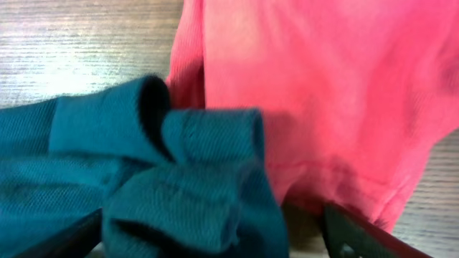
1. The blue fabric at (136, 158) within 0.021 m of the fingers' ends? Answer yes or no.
no
